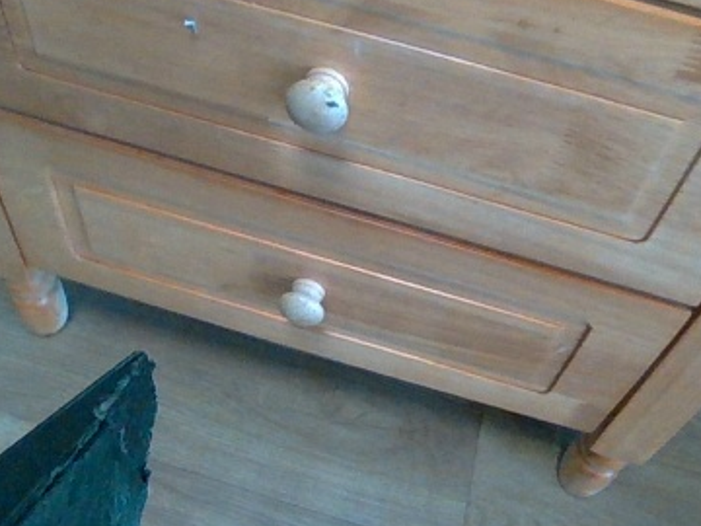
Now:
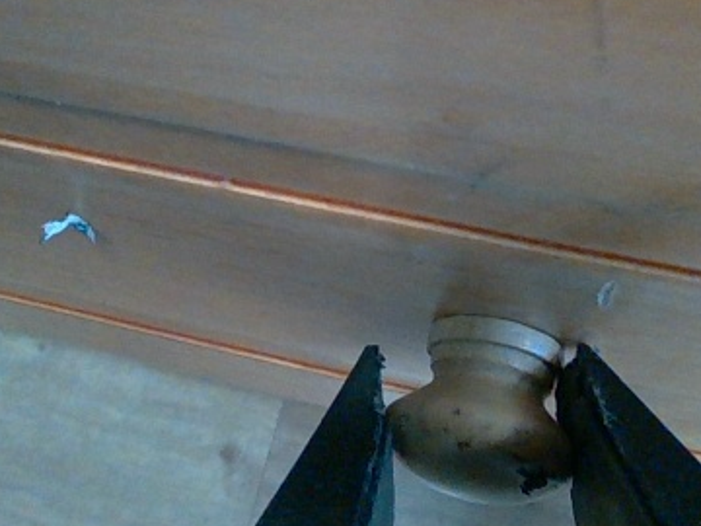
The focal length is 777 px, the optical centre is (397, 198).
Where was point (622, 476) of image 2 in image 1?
on the gripper
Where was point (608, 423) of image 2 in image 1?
on the gripper
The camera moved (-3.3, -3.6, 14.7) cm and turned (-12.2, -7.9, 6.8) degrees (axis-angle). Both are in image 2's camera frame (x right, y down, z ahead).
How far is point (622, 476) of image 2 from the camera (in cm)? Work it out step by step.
Same point in image 1: it moves with the camera, so can't triangulate
Depth ~ 7.4 cm
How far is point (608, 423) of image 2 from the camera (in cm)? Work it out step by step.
Same point in image 1: it moves with the camera, so can't triangulate
Depth ~ 7.9 cm
